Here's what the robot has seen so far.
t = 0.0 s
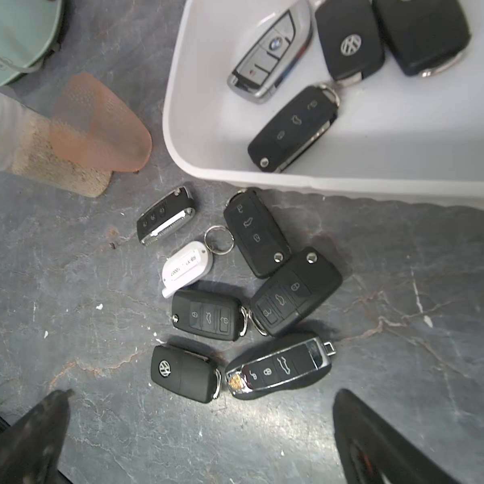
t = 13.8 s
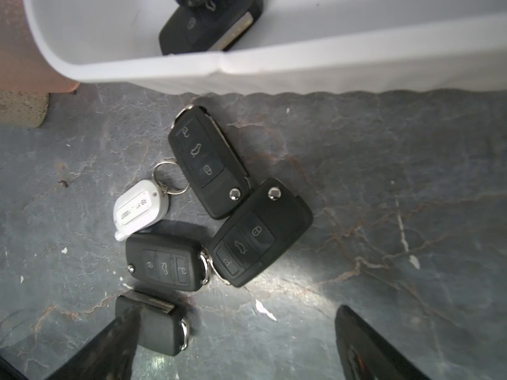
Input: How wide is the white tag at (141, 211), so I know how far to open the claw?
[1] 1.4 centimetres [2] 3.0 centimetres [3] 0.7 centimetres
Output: 2
